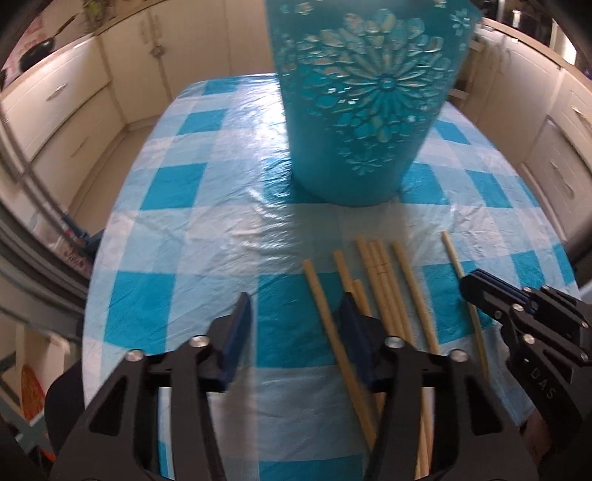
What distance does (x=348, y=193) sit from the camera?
154mm

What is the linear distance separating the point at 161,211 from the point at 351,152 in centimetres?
15.1

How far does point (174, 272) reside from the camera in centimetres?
13.7

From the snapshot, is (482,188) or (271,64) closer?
(482,188)

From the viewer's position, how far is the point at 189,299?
0.419 feet

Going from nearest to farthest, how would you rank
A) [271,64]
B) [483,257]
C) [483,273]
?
[483,273]
[483,257]
[271,64]

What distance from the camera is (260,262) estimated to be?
14.2cm

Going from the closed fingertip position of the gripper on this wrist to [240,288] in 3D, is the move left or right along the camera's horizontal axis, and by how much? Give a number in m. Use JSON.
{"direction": "left", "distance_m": 0.032}

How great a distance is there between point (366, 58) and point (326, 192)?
10.2 centimetres

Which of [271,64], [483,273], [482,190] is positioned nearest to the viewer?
[483,273]

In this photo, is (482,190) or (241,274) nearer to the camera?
(241,274)

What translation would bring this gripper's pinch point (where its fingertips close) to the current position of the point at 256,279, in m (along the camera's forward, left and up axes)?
(0.006, 0.023, 0.011)

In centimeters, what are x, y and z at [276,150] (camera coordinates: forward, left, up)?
(20.2, 1.7, 8.4)

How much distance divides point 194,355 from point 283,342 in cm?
5.9

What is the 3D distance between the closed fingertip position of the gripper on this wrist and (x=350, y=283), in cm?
3.5

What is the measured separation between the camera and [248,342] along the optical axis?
0.115m

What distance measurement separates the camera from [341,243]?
0.150 metres

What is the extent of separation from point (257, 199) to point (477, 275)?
167 mm

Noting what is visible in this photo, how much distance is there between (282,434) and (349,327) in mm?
70

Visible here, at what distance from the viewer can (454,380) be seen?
0.050 m

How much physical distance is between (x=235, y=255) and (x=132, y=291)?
0.267 ft

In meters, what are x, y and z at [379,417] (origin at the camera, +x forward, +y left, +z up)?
(0.089, -0.046, -0.096)

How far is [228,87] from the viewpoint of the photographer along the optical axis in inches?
11.30

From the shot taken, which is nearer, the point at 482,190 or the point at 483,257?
the point at 483,257

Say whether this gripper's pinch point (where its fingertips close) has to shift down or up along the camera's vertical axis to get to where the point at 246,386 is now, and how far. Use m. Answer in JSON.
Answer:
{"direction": "down", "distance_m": 0.043}

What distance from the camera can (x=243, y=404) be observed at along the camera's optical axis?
0.314 ft

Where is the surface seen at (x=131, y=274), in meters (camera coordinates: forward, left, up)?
(0.134, 0.119, -0.025)
